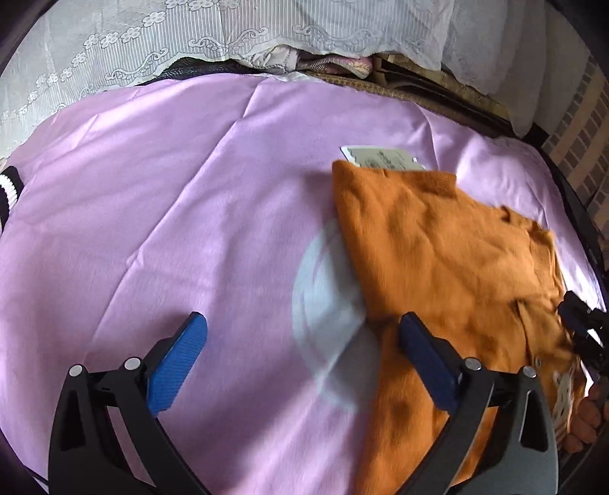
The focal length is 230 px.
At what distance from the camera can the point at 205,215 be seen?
156 mm

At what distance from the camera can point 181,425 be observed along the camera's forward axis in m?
0.075

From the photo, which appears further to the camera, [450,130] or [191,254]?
[450,130]

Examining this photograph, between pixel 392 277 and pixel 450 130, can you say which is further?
pixel 450 130

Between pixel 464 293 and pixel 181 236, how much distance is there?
189 millimetres

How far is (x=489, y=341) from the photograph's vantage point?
11.0 cm

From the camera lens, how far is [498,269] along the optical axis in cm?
13.4

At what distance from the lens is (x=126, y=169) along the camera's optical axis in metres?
0.177

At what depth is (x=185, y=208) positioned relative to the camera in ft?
0.517

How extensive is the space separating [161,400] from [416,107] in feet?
1.432

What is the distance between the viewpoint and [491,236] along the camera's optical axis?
0.548ft

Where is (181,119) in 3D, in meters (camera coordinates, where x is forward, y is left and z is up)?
(0.237, 0.155, 0.166)

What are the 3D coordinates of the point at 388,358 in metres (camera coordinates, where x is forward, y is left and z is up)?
(0.100, -0.042, -0.053)

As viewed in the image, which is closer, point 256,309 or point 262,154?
point 256,309

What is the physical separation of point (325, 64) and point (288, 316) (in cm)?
50.1

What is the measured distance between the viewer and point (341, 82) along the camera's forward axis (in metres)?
0.386

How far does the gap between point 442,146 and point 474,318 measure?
24.0 centimetres
